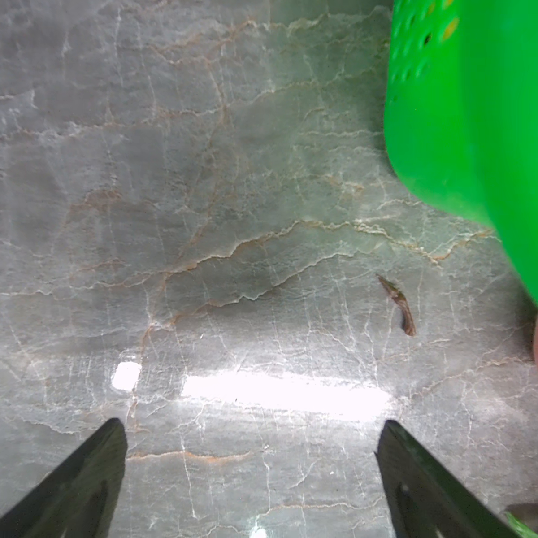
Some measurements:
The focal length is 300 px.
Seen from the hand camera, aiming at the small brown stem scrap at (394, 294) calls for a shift up.
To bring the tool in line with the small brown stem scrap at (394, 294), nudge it right.
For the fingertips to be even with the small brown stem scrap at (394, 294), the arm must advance six centimetres.
